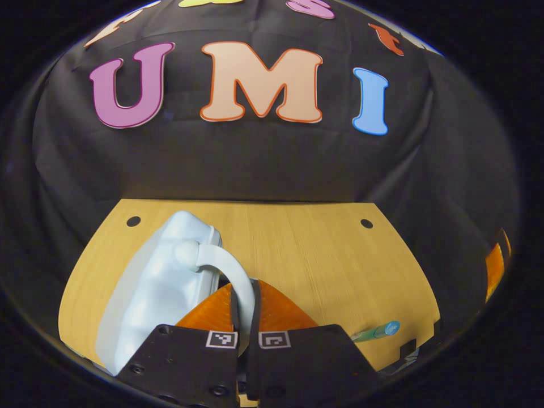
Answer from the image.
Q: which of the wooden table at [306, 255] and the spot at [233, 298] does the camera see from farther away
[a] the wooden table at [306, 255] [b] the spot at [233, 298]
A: a
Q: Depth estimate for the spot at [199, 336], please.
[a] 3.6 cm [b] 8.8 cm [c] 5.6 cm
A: c
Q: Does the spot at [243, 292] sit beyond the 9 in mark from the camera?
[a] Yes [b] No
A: b
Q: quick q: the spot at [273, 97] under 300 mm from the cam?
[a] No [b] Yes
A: a
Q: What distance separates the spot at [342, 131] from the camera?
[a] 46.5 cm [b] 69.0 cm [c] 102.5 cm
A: a
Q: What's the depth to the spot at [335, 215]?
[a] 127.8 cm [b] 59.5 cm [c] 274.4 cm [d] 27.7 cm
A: b
